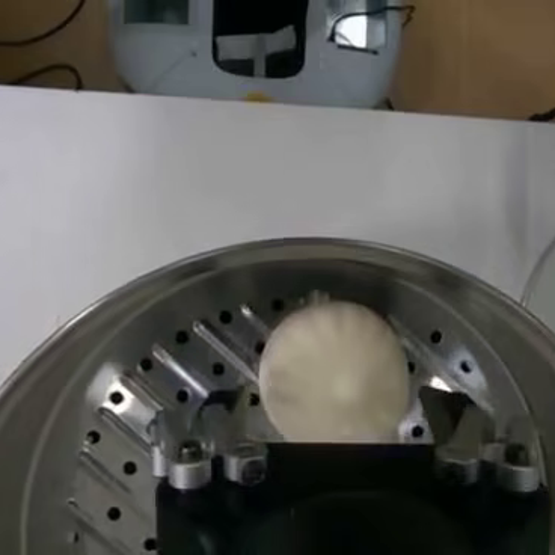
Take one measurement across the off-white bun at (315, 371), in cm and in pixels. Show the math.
Actual size ≈ 7.1 cm
Edge pixels: (260, 371), (406, 371)
Size in the image = 406 - 260 = 146 px
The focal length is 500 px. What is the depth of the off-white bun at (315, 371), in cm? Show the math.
Depth = focal length · actual size / size in the image = 500 · 7.1 / 146 = 24.3 cm
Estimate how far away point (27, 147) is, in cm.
38.5
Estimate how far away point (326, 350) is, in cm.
22.8
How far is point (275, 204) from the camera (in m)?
0.416
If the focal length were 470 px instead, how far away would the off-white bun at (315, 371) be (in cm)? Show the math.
Depth = focal length · actual size / size in the image = 470 · 7.1 / 146 = 22.9 cm
